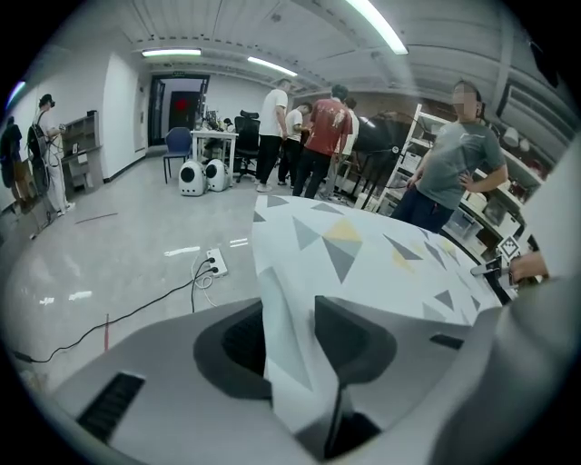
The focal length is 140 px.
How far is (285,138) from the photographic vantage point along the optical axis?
1620 mm

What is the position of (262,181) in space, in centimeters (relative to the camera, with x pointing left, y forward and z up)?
(41.8, 188.7, 73.7)

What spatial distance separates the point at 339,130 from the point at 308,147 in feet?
1.294

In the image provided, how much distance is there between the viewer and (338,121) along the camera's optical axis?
3.862 ft

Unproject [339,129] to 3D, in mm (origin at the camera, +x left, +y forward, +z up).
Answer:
(-515, 1246, 1122)

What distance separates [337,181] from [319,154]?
1.740 m

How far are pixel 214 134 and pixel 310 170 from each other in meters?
1.215

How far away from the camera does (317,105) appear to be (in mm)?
1193

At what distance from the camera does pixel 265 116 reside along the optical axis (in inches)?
57.99

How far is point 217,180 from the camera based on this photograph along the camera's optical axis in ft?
4.863

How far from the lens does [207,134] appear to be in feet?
3.962

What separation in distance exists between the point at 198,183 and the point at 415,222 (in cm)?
203.4

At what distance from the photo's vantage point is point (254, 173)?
2176mm

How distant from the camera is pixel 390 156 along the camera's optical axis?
3.550ft
